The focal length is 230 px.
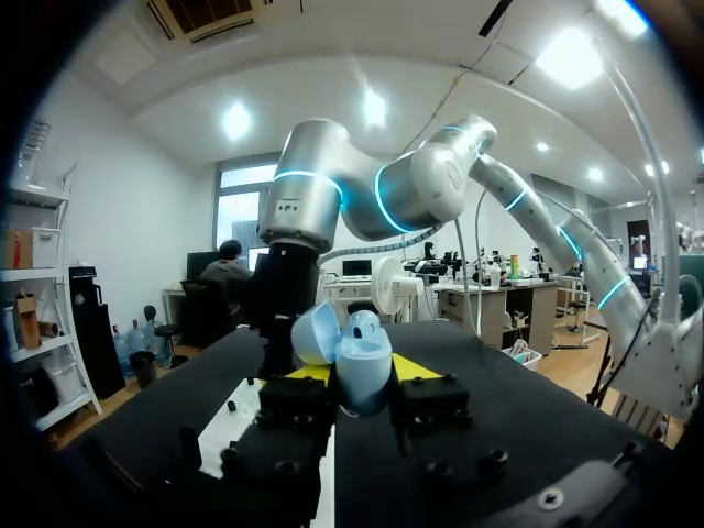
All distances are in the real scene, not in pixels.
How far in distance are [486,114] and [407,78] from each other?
0.972 m

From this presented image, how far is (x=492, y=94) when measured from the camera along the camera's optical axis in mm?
1407

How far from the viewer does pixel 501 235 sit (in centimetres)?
281.0

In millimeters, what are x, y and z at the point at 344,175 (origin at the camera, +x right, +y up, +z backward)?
(-22, 120, -279)

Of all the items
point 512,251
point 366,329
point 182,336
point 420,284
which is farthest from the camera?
point 512,251

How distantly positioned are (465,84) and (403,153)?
5.071ft

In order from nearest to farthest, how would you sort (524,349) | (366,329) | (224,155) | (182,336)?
(366,329), (524,349), (182,336), (224,155)

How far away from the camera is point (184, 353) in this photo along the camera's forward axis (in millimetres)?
1778

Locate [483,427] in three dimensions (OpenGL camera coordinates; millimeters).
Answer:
(142, -185, -196)

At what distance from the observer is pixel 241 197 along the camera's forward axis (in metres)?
2.876

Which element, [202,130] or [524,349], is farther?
[202,130]

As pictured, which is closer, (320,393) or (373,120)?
(320,393)

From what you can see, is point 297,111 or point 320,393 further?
point 297,111

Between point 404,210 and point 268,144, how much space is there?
292.2cm

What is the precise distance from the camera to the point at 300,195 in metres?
0.251

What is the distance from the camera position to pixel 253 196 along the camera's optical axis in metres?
2.882

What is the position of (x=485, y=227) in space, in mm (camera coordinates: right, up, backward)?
(1674, 567, -2795)

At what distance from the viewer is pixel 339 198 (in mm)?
286

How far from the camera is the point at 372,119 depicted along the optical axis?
210.8cm

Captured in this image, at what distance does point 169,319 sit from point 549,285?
3.782m

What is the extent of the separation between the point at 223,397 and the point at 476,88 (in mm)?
2449

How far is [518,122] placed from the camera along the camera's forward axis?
173.1 centimetres

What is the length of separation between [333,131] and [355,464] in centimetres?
40.0
